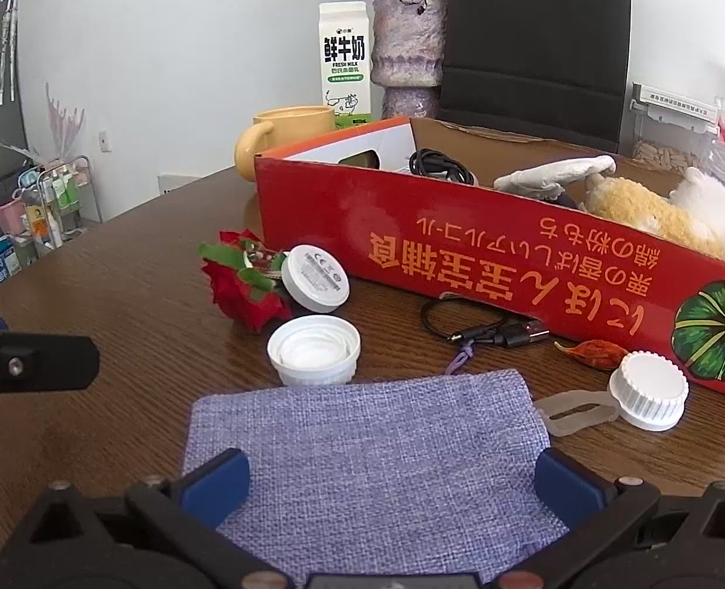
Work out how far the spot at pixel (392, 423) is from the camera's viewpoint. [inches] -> 6.6 in
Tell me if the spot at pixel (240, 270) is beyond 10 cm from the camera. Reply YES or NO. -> YES
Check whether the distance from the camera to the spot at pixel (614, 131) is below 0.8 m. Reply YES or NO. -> YES
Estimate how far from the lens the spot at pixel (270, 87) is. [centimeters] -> 88.0 cm
